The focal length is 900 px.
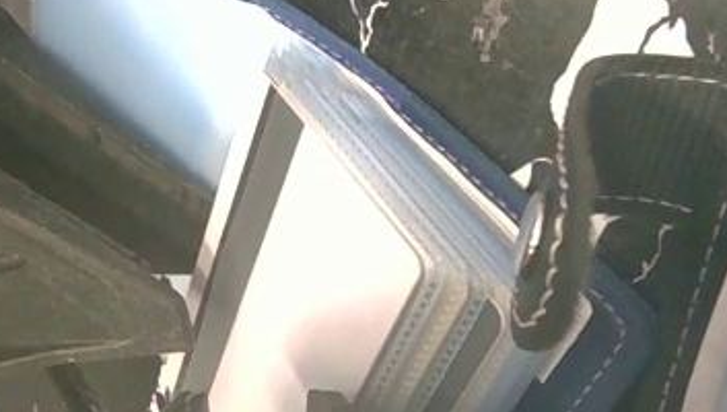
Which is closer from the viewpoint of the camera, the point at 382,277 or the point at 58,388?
the point at 382,277

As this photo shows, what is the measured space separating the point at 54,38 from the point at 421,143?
0.108 metres

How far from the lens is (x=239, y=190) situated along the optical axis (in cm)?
16.5

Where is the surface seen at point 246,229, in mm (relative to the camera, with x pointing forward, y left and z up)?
(166, 22, -5)

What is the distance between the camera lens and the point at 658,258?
12.8 centimetres

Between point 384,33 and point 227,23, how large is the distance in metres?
0.033

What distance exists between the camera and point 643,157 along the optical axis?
127 mm

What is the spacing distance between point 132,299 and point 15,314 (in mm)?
26

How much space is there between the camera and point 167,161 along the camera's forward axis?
19.2cm

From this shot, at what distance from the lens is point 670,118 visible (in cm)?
12.4

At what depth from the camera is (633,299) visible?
0.426 feet

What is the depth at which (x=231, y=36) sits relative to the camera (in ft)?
0.563

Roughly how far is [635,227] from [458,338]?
2.9 cm

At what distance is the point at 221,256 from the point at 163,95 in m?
0.039

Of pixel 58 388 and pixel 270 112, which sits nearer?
pixel 270 112

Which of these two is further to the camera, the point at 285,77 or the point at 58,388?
the point at 58,388

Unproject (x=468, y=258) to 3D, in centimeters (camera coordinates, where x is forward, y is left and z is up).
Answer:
(13.3, -1.5, -0.8)

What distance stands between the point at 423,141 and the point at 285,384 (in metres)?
0.051

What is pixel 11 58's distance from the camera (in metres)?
0.186

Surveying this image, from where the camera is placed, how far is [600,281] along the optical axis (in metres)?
0.131

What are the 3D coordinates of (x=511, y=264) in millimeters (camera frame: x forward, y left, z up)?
(134, -21, -9)
